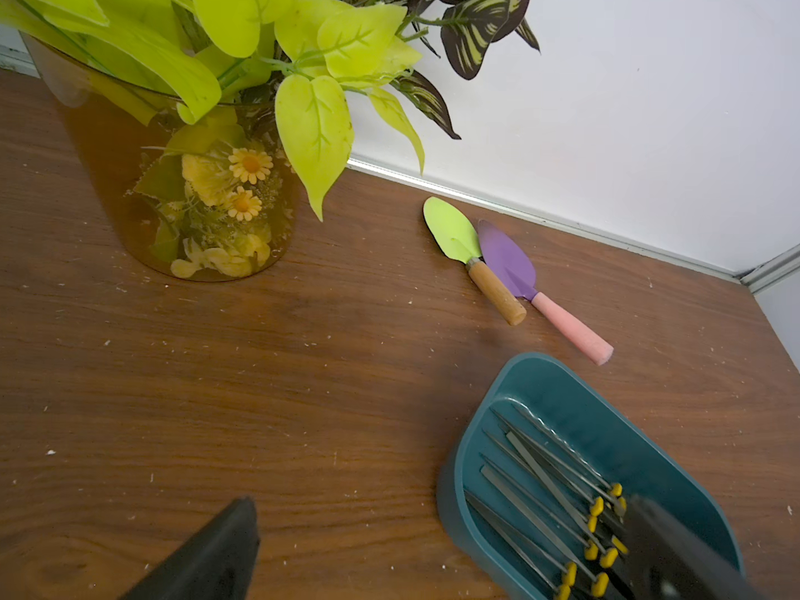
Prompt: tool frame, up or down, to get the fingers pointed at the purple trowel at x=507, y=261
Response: down

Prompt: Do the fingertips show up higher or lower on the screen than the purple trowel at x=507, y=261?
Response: lower

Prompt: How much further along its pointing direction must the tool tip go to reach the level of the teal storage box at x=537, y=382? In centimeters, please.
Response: 21.4 cm

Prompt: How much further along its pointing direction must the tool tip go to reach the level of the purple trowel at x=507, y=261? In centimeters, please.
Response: 37.8 cm

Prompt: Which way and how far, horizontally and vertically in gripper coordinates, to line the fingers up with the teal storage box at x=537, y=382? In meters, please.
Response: right by 0.094 m and down by 0.138 m

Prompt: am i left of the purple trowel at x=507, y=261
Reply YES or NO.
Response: YES

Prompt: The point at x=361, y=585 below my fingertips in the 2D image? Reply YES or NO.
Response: YES

